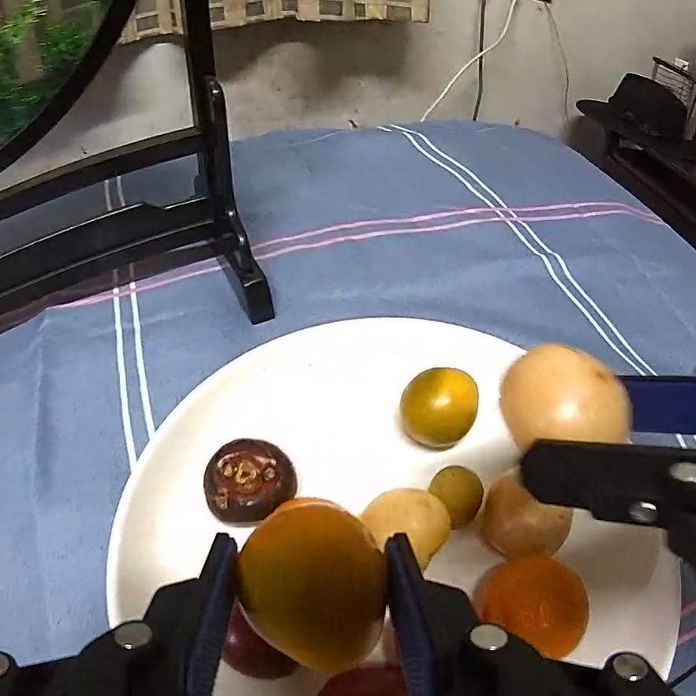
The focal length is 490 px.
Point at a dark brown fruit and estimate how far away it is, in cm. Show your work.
Position in the image: (248, 480)
Endpoints: (208, 507), (284, 453)
Apparent size = √((284 - 208)² + (507 - 453)²) = 93 px
True size ≈ 4.1 cm
Depth = focal length · true size / apparent size = 490 · 4.1 / 93 = 21.6 cm
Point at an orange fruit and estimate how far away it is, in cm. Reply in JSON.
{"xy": [533, 607], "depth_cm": 15.4}
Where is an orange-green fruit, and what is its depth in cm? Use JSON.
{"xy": [312, 592], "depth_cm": 10.4}
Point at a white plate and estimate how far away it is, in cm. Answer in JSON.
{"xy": [308, 361], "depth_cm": 24.9}
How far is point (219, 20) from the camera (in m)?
0.577
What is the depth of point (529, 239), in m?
0.334
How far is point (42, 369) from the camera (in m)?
0.281
